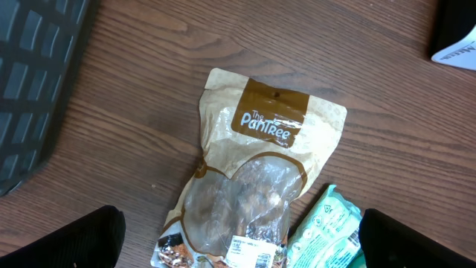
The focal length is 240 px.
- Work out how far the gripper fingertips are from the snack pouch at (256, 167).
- 15.3 centimetres
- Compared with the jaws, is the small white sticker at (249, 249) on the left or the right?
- right
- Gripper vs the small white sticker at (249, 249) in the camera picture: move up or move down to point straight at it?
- down
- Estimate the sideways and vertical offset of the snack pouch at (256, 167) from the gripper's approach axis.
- 1.8 centimetres to the right, 6.7 centimetres down
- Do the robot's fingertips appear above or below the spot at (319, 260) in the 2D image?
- above
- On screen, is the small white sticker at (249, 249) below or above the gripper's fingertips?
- below
